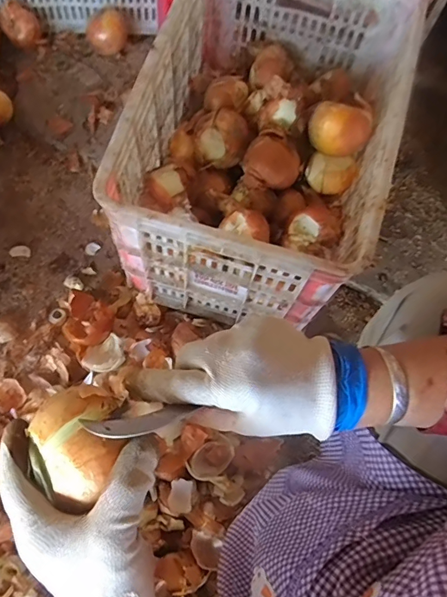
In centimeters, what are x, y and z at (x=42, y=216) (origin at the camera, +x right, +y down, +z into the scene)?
(-38.7, -16.9, 89.7)

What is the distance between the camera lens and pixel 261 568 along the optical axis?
39.7 cm

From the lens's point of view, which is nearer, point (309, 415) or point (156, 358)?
point (309, 415)

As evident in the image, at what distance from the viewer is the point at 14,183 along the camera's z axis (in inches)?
36.47

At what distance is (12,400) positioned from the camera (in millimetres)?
697

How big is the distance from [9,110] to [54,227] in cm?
28.7

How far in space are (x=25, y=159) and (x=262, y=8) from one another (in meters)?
0.56

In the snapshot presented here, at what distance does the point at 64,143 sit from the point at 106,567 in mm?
919

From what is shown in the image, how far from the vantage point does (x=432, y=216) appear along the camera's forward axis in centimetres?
91.6

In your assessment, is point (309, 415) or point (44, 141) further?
point (44, 141)

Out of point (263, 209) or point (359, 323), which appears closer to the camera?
point (263, 209)

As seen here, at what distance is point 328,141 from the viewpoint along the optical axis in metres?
0.70

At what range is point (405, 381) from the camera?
305 mm

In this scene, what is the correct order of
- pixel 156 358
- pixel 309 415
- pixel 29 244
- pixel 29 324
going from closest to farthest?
pixel 309 415 → pixel 156 358 → pixel 29 324 → pixel 29 244

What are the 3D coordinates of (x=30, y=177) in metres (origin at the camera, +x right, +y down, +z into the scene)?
(-0.426, -0.260, 0.934)

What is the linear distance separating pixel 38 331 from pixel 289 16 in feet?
2.33

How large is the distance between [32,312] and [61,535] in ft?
2.11

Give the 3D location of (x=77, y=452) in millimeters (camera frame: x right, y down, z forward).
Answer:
(-89, 94, 242)

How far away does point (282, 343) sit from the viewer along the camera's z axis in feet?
0.99

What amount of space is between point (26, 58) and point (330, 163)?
2.483ft

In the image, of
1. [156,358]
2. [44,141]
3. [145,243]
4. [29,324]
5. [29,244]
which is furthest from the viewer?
[44,141]

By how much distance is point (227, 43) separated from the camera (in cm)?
87.7

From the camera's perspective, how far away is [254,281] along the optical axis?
62.1 cm
